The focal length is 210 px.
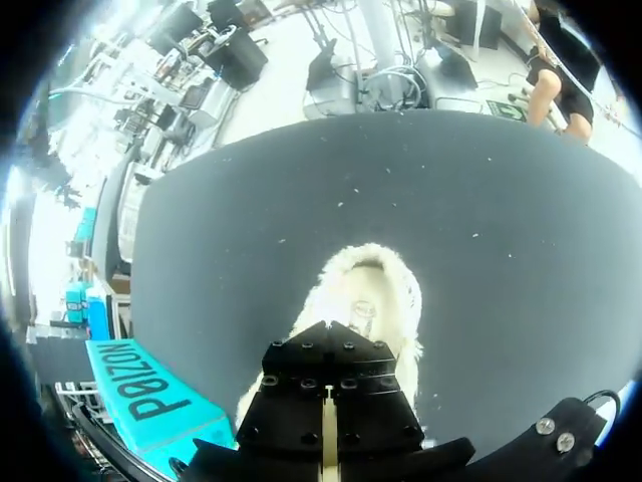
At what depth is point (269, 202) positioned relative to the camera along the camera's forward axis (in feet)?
0.70

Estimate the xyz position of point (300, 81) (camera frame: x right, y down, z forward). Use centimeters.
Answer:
(-21.1, -128.8, 127.0)

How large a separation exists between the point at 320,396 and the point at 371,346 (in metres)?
0.03

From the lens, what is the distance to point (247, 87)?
1.50 m

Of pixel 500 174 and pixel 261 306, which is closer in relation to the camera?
pixel 500 174

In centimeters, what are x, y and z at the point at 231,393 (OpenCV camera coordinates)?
(-12.3, 18.6, 20.3)

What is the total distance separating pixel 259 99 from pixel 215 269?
176.5cm

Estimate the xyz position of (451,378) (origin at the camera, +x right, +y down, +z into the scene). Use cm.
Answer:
(10.5, 11.0, 13.1)

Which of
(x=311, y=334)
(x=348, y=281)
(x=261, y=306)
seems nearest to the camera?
(x=311, y=334)

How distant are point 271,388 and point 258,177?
0.21 metres

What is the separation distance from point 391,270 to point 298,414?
0.286ft

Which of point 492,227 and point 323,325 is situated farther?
point 492,227

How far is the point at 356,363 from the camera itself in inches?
2.97

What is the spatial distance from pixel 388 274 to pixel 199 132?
210.7 cm

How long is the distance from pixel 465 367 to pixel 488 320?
0.141 ft

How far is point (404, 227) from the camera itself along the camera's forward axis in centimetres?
16.3

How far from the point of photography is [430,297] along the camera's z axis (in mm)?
149

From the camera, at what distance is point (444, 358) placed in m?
0.14

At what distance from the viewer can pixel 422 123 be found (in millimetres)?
167

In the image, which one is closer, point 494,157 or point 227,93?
point 494,157

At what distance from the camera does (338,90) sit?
72.8cm

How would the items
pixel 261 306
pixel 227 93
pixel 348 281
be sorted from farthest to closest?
1. pixel 227 93
2. pixel 261 306
3. pixel 348 281

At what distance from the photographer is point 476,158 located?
5.74 inches
